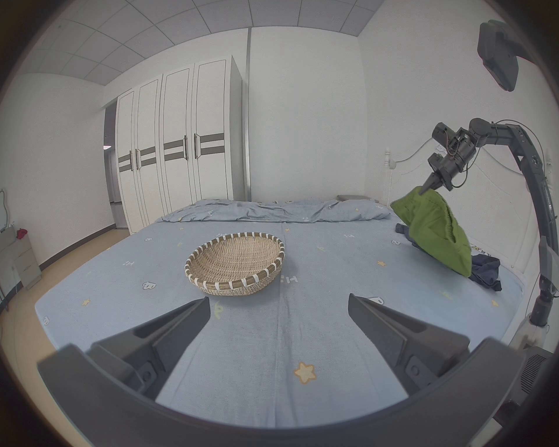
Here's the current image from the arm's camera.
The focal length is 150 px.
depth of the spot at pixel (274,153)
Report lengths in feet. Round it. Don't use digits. Six feet
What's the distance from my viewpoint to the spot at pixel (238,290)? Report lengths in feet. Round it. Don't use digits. One foot
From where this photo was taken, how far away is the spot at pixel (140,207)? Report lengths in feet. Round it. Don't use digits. Five feet
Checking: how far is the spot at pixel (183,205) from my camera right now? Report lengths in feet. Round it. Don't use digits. Five feet
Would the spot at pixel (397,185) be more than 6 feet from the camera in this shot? No
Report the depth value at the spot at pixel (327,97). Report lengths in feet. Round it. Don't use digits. Five feet
